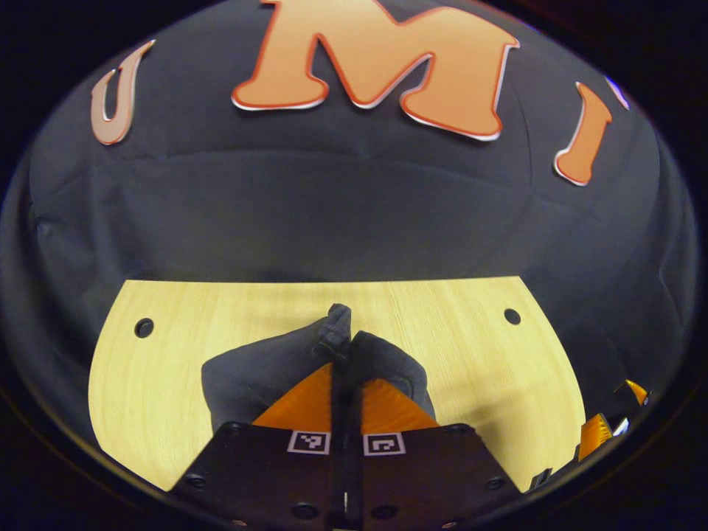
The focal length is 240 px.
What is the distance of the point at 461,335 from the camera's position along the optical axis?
1.441 feet

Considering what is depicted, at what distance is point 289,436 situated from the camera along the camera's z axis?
62 millimetres

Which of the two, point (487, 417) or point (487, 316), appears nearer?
point (487, 417)

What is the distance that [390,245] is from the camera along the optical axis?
467mm

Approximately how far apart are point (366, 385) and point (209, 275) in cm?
51.6

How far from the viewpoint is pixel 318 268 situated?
1.650 feet

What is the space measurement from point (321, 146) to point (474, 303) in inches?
19.82

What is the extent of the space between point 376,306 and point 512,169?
422mm

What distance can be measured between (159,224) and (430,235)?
57.0 centimetres

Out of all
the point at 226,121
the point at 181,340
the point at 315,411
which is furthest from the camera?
the point at 181,340

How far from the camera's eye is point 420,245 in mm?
472

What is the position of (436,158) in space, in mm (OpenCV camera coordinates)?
(129, -190, 317)

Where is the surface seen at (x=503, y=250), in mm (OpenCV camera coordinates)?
(373, -45, 505)

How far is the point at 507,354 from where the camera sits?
412 millimetres

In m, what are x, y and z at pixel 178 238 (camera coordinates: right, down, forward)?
(-0.375, -0.068, 0.400)

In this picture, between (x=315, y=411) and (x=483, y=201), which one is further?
(x=483, y=201)

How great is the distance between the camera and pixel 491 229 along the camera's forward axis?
44.6 centimetres

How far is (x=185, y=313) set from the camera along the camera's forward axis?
42.3 centimetres

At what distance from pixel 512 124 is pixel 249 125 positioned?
407 mm

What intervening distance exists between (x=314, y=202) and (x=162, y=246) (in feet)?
1.257

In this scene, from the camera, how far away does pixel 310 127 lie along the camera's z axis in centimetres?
27.1

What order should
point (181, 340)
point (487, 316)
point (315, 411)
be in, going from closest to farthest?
1. point (315, 411)
2. point (181, 340)
3. point (487, 316)

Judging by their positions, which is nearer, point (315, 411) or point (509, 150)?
point (315, 411)
